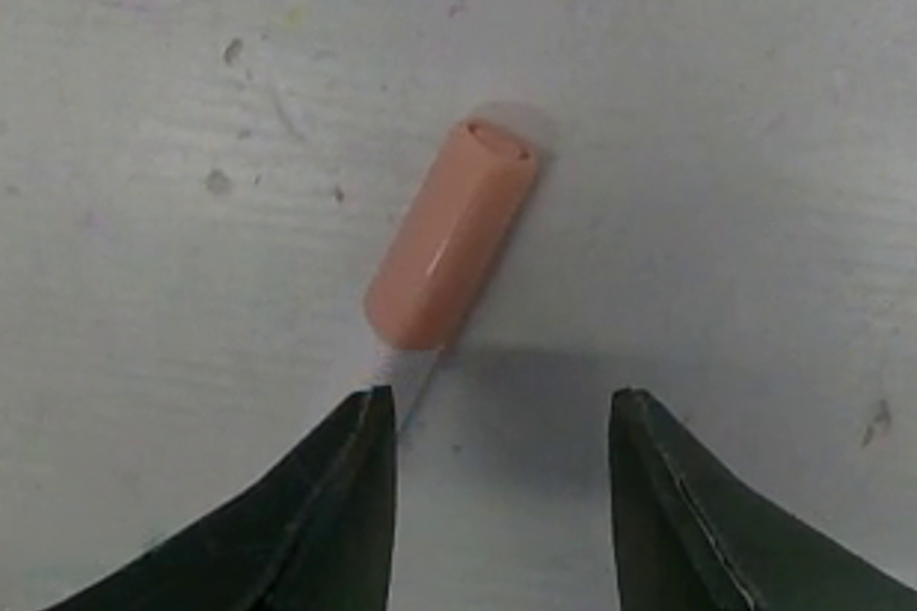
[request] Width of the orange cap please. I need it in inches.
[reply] Around 0.5 in, I'd say.
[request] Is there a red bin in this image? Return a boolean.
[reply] false
